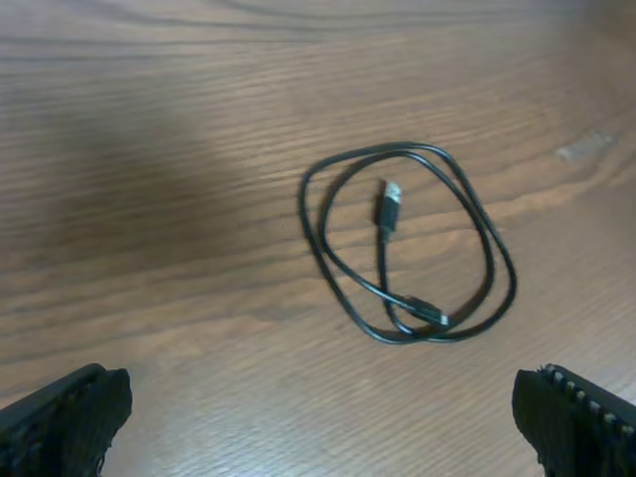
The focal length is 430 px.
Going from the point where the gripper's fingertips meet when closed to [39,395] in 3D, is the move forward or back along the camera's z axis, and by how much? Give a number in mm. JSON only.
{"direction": "back", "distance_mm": 18}

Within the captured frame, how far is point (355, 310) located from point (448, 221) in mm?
104

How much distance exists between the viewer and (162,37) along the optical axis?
0.960 ft

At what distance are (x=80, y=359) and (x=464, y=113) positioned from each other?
33.0 cm

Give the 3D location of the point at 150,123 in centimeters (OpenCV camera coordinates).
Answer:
(-10.5, -7.2, 27.1)

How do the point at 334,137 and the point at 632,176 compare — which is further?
the point at 632,176

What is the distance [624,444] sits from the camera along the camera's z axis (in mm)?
67

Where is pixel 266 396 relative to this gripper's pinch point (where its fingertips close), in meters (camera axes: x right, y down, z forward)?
(-0.029, 0.055, 0.147)

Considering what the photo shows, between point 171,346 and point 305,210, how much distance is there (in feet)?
0.383

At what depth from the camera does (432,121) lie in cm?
34.8

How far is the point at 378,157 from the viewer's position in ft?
1.046

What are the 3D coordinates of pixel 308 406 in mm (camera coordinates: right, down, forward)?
(-6, 96, 247)

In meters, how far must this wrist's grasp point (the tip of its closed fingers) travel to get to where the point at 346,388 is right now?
0.172

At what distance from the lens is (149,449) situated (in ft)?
0.708

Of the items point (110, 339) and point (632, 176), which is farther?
point (632, 176)

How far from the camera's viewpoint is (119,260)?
0.787 feet

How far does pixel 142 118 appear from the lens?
270mm

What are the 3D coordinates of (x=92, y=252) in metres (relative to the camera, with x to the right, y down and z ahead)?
(-0.124, 0.008, 0.237)

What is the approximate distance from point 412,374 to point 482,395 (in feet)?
0.177

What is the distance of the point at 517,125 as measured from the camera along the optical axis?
0.379 metres

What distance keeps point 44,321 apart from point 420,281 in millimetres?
224

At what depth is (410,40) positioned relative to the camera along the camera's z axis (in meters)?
0.369

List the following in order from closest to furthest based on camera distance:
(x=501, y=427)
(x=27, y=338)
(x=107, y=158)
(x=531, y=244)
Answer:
(x=27, y=338)
(x=107, y=158)
(x=501, y=427)
(x=531, y=244)

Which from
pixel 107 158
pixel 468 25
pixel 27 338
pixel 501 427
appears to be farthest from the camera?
pixel 468 25

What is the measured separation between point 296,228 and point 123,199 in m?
0.104

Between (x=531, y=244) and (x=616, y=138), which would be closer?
(x=531, y=244)

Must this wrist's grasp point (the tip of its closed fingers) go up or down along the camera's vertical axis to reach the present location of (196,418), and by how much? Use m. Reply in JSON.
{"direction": "down", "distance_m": 0.061}
